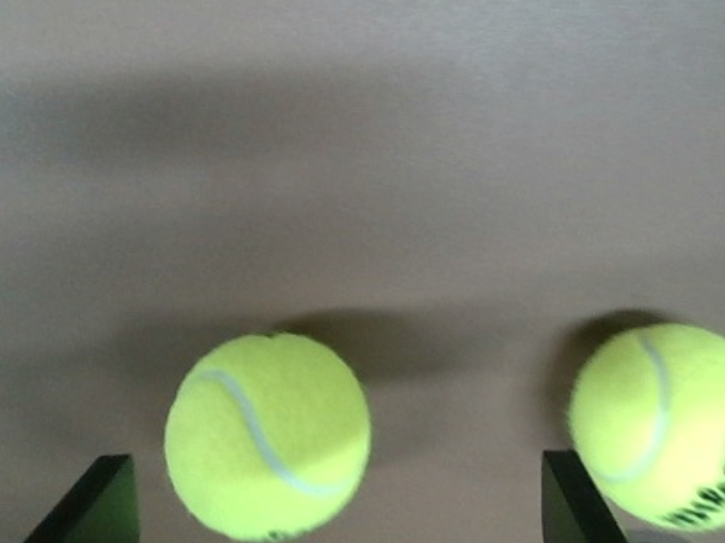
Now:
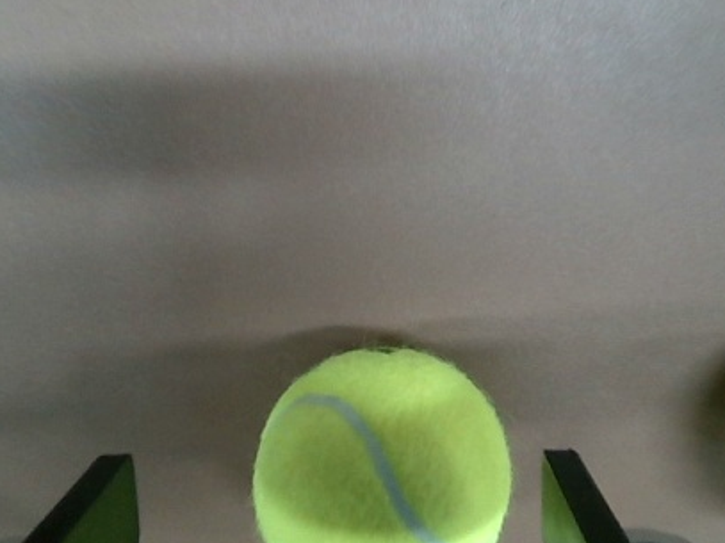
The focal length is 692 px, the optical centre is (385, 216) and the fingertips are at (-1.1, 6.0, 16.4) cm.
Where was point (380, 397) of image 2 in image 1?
[254, 372]
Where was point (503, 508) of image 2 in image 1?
[362, 457]
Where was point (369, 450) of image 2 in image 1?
[244, 414]
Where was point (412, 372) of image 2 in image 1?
[283, 351]
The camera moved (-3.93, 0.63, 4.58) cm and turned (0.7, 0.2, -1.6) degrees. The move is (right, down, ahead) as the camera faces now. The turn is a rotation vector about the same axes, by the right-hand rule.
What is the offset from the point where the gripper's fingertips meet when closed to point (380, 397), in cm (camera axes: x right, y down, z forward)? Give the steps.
Same point in image 1: (254, 372)
Lens distortion: small
Without the rotation = (254, 372) rotated by (-0.7, -0.2, 1.6) degrees = (247, 377)
Shift in x = 247 - 380 = -133 px
Pixels from centre = 247 - 385 = -138 px
Depth = (focal length * move right - pixels from centre * move ahead) / shift = (692 * (-3.93) - (-138) * 4.58) / (-133) = (-2719.56 - (-632.04)) / (-133) = -2087.52 / (-133) = 15.7 cm
Right of the camera = (x - centre x) * depth / focal length = (380 - 385) * 15.7 / 692 = -0.1 cm
Down from the camera = (y - centre y) * depth / focal length = (397 - 216) * 15.7 / 692 = 4.1 cm
From the fingertips = (right, down, depth) - fingertips = (-0.1, 4.1, 15.7) - (-1.1, 6.0, 16.4) = (1.0, -1.9, -0.7) cm
Between the fingers? no
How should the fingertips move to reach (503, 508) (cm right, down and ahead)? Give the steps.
Same point in image 1: (362, 457)
Lens distortion: small
Without the rotation = (362, 457) rotated by (-0.7, -0.2, 1.6) degrees = (353, 466)
Shift in x = 353 - 503 = -150 px
Pixels from centre = 353 - 385 = -32 px
Depth = (focal length * move right - pixels from centre * move ahead) / shift = (692 * (-3.93) - (-32) * 4.58) / (-150) = (-2719.56 - (-146.56)) / (-150) = -2573 / (-150) = 17.2 cm
Right of the camera = (x - centre x) * depth / focal length = (503 - 385) * 17.2 / 692 = 2.9 cm
Down from the camera = (y - centre y) * depth / focal length = (508 - 216) * 17.2 / 692 = 7.3 cm
From the fingertips = (right, down, depth) - fingertips = (2.9, 7.3, 17.2) - (-1.1, 6.0, 16.4) = (4.0, 1.3, 0.8) cm
Between the fingers? maybe
